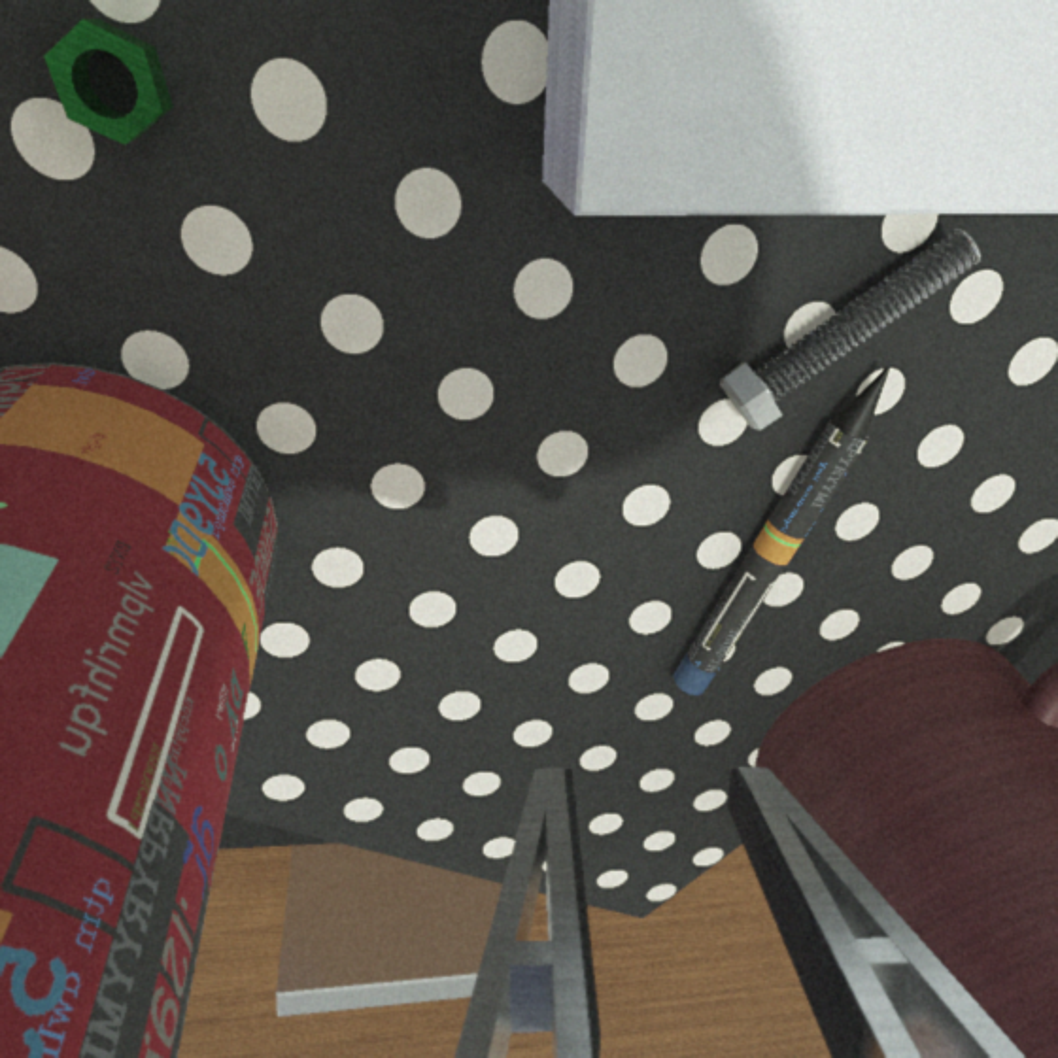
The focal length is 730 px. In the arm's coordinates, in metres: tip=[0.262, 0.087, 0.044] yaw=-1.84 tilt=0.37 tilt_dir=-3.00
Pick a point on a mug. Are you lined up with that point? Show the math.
Mug: at (943, 811)
Where the gripper would land: (535, 452)
Error right in the image ≈ 0.090 m
Error up in the image ≈ -0.079 m
Image right, in the arm's axes = (cos(yaw), sin(yaw)) = (cos(-1.84), sin(-1.84)) = (-0.266, -0.964)
Image up, in the arm's axes = (-sin(yaw), cos(yaw)) = (0.964, -0.266)
Move = error right × image right + error up × image up = 0.090 × (-0.266, -0.964) + (-0.079) × (0.964, -0.266) = (-0.100, -0.066) m
Target = tip + move = (0.262, 0.087) + (-0.100, -0.066) = (0.162, 0.021) m
Length of the move = √((-0.100)² + (-0.066)²) = 0.120 m
Lined up (within 0.02 m)? 0.120 ≥ 0.02, so no
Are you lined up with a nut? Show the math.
Nut: at (82, 93)
Where the gripper would land: (535, 452)
Error right in the image ≈ -0.065 m
Error up in the image ≈ 0.066 m
Image right, in the arm's axes = (cos(yaw), sin(yaw)) = (cos(-1.84), sin(-1.84)) = (-0.266, -0.964)
Image up, in the arm's axes = (-sin(yaw), cos(yaw)) = (0.964, -0.266)
Move = error right × image right + error up × image up = -0.065 × (-0.266, -0.964) + 0.066 × (0.964, -0.266) = (0.081, 0.045) m
Target = tip + move = (0.262, 0.087) + (0.081, 0.045) = (0.343, 0.132) m
Length of the move = √(0.081² + 0.045²) = 0.093 m
Lined up (within 0.02 m)? 0.093 ≥ 0.02, so no
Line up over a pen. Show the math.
Pen: at (781, 537)
Where the gripper would land: (535, 452)
Error right in the image ≈ 0.056 m
Error up in the image ≈ -0.023 m
Image right, in the arm's axes = (cos(yaw), sin(yaw)) = (cos(-1.84), sin(-1.84)) = (-0.266, -0.964)
Image up, in the arm's axes = (-sin(yaw), cos(yaw)) = (0.964, -0.266)
Move = error right × image right + error up × image up = 0.056 × (-0.266, -0.964) + (-0.023) × (0.964, -0.266) = (-0.037, -0.048) m
Target = tip + move = (0.262, 0.087) + (-0.037, -0.048) = (0.225, 0.039) m
Length of the move = √((-0.037)² + (-0.048)²) = 0.061 m
Lined up already (within 0.02 m)? 0.061 ≥ 0.02, so no
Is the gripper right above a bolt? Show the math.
Bolt: at (847, 327)
Where the gripper would land: (535, 452)
Error right in the image ≈ 0.059 m
Error up in the image ≈ 0.027 m
Image right, in the arm's axes = (cos(yaw), sin(yaw)) = (cos(-1.84), sin(-1.84)) = (-0.266, -0.964)
Image up, in the arm's axes = (-sin(yaw), cos(yaw)) = (0.964, -0.266)
Move = error right × image right + error up × image up = 0.059 × (-0.266, -0.964) + 0.027 × (0.964, -0.266) = (0.010, -0.064) m
Target = tip + move = (0.262, 0.087) + (0.010, -0.064) = (0.272, 0.023) m
Length of the move = √(0.010² + (-0.064)²) = 0.065 m
Lined up (within 0.02 m)? 0.065 ≥ 0.02, so no
